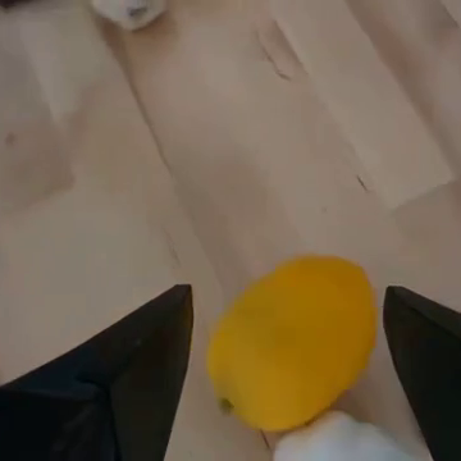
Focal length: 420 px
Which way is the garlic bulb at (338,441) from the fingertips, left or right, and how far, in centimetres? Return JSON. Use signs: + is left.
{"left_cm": -1.9}
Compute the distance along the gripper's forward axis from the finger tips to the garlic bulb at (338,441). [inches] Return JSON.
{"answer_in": 0.7}
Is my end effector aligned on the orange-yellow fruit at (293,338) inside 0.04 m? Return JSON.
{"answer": true}
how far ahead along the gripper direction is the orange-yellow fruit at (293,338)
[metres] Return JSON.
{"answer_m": 0.028}
